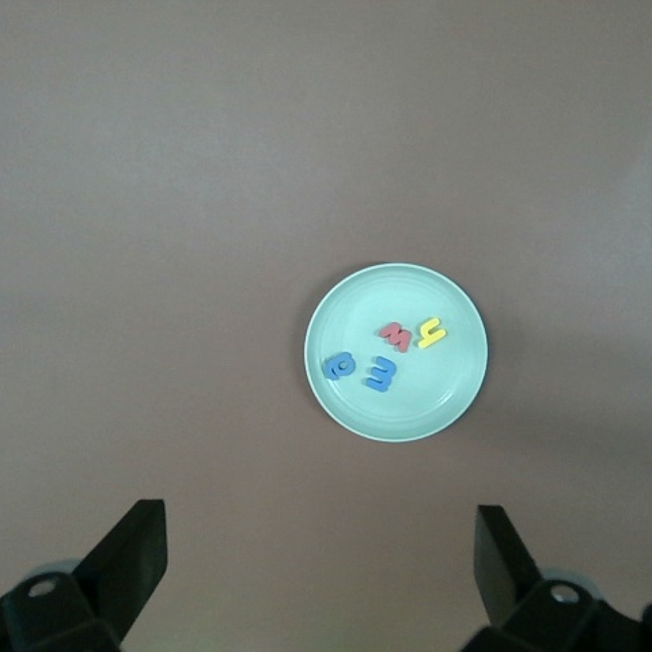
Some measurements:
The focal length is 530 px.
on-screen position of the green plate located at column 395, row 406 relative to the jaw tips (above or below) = above
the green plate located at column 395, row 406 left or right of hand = right
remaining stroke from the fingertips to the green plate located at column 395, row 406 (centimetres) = 43.6
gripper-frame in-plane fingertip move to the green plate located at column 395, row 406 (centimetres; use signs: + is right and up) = (5.7, -6.2)
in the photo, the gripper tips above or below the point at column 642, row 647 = above
